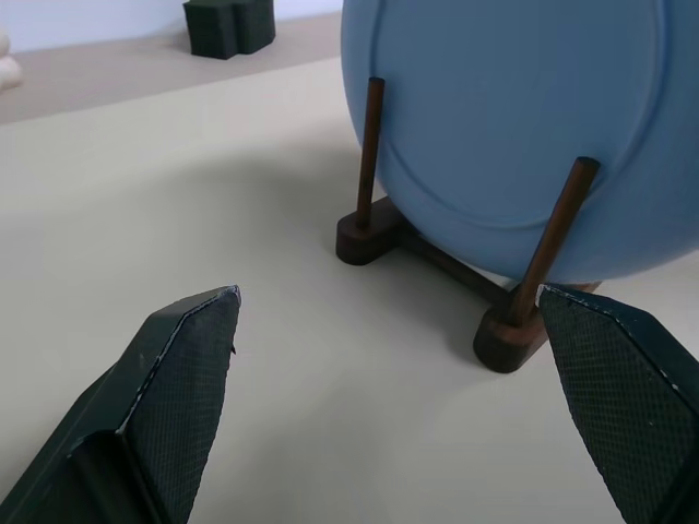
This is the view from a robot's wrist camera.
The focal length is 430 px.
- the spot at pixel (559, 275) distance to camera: 7 inches
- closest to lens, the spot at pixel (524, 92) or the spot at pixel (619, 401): The spot at pixel (619, 401)
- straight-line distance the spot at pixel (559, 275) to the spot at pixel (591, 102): 3 inches
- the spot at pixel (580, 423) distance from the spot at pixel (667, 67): 4 inches
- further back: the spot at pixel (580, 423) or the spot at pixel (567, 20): The spot at pixel (567, 20)
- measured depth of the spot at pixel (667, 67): 4 inches
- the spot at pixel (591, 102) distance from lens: 5 inches
